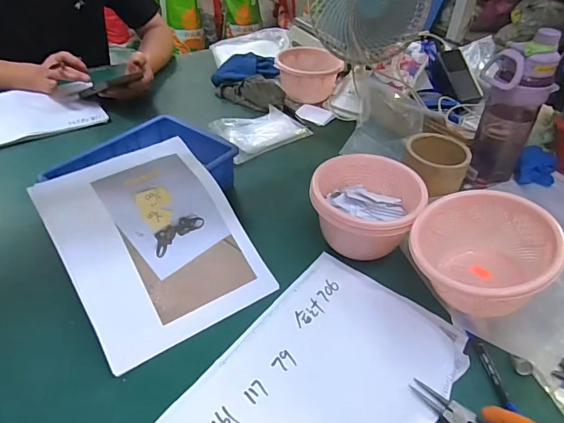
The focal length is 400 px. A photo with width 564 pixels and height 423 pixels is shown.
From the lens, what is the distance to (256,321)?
487 millimetres

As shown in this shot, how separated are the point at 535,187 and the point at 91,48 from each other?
1.044 metres

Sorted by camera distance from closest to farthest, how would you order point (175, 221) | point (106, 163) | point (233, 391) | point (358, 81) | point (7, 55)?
1. point (233, 391)
2. point (175, 221)
3. point (106, 163)
4. point (358, 81)
5. point (7, 55)

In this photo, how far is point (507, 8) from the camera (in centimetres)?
201.6

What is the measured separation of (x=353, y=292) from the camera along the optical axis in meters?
0.511

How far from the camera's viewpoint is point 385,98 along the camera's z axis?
798 millimetres

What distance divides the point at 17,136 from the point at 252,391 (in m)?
0.658

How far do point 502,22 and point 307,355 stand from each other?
2207mm

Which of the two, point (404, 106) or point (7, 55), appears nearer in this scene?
point (404, 106)

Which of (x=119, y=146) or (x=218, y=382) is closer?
(x=218, y=382)

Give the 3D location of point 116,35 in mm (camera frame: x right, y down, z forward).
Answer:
(-965, -1030, 2360)

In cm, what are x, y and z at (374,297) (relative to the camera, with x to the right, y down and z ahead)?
(11.6, 10.7, 50.4)

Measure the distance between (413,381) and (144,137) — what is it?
551 millimetres

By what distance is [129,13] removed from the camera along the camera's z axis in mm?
1017

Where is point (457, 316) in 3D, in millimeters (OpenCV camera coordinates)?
(215, 130, 496)

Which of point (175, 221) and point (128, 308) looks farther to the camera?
point (175, 221)

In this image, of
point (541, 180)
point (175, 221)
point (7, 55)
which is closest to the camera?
point (175, 221)

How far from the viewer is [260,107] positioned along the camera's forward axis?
0.881 m

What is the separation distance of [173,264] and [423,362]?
1.015 feet

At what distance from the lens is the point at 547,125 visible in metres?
0.726

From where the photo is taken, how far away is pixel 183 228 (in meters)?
0.527

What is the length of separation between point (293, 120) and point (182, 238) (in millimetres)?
396

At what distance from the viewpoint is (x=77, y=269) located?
0.457 m
